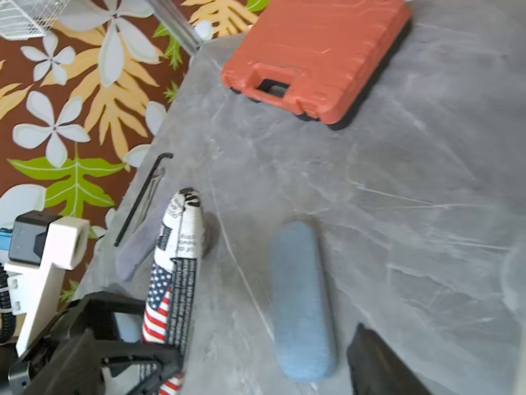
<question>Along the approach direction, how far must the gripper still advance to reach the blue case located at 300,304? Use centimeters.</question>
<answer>approximately 20.7 centimeters</answer>
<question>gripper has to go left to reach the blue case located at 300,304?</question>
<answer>no</answer>
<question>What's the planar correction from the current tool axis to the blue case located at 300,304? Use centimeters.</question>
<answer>right by 9.4 centimeters, down by 21.1 centimeters</answer>
